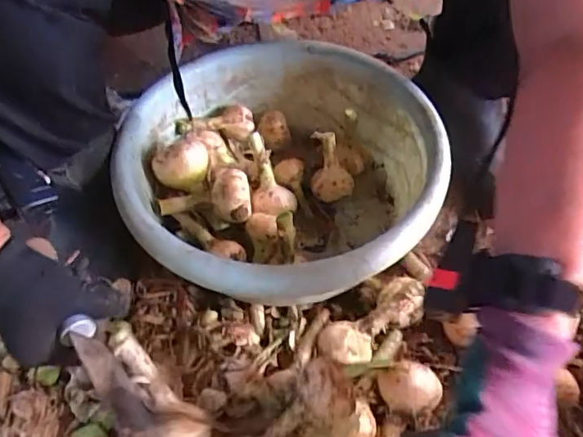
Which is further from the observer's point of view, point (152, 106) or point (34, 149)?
point (152, 106)

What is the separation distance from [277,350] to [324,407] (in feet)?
0.428

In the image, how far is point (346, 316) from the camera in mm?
554

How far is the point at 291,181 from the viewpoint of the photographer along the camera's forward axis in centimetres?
61.1

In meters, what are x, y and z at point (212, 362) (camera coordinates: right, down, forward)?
(-0.074, 0.134, 0.489)

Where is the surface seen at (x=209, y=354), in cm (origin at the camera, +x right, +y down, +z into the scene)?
(-7.7, 12.8, 49.2)

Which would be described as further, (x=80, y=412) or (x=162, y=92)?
(x=162, y=92)

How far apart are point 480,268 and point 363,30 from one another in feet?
1.910

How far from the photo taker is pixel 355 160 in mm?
630

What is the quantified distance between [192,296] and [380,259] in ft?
0.709

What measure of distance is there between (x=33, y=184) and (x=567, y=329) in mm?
393

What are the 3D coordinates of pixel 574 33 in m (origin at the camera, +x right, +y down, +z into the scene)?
(0.169, -0.111, 0.312)

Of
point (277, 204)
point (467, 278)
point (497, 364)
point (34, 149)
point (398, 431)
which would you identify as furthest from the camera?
point (277, 204)

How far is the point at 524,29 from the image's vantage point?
1.117ft

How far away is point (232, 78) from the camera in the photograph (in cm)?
62.9

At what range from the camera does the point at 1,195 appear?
40.0cm

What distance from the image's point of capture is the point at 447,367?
1.721ft

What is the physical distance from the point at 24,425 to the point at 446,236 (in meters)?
0.468

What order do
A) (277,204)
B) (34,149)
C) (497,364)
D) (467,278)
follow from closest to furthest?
1. (497,364)
2. (467,278)
3. (34,149)
4. (277,204)

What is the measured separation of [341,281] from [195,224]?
0.638ft

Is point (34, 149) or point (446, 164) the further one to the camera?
point (446, 164)

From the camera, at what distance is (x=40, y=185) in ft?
1.354

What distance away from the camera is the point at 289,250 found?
0.509m
